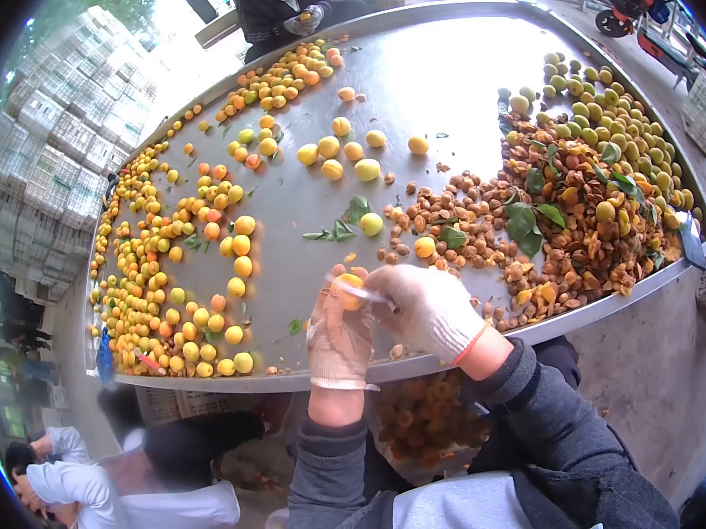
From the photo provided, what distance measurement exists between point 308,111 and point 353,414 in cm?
66.8

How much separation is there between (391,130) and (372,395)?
572mm

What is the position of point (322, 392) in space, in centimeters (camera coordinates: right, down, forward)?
(-3.3, 13.5, 26.3)

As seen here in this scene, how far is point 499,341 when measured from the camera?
0.24m

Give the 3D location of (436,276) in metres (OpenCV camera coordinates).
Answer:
(0.085, 0.013, 0.270)

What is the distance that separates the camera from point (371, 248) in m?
0.47

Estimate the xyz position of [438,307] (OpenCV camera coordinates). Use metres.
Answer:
(0.081, 0.041, 0.246)

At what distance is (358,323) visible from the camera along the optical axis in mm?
320

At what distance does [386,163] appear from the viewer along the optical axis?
500 mm

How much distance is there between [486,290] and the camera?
1.241ft

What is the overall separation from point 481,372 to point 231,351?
1.487ft

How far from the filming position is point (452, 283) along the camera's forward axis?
0.901ft

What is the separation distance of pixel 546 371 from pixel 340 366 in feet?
0.78

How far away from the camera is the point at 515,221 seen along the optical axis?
0.38 meters

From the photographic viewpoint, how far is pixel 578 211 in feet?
1.10

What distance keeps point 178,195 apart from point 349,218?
0.63 metres

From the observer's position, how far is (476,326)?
25.1 centimetres

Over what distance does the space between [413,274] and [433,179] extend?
27.7 centimetres
